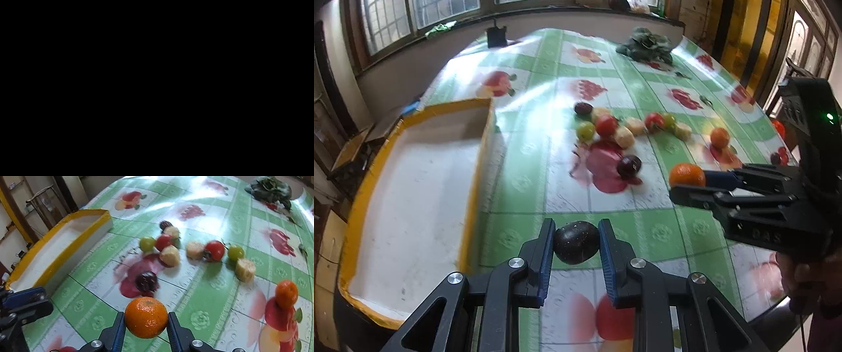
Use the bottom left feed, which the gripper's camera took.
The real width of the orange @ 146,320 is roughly 3.4 cm.
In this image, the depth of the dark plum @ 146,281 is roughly 17.3 cm.
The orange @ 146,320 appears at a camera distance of 10.1 cm.
